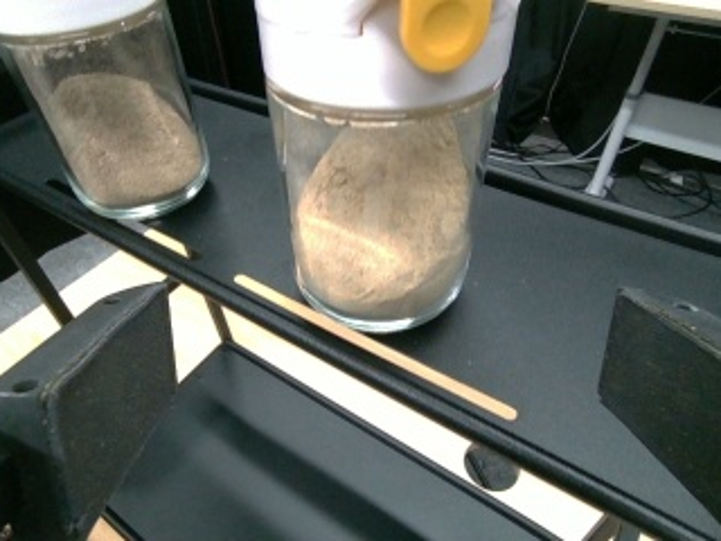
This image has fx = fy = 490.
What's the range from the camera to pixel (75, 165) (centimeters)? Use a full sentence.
In camera coordinates, pixel (75, 165) has a depth of 18.7 centimeters.
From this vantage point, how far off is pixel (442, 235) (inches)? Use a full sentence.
Relative to the camera, pixel (442, 235) sits at a depth of 5.4 inches.
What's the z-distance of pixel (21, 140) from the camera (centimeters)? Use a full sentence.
The estimated depth of pixel (21, 140) from the camera is 26.0 centimeters.
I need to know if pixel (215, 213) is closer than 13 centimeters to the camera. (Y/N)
N.
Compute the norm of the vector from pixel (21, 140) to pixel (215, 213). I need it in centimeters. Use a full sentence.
From pixel (21, 140) to pixel (215, 213) it is 14.1 centimeters.
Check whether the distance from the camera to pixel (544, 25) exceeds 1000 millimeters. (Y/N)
Y.
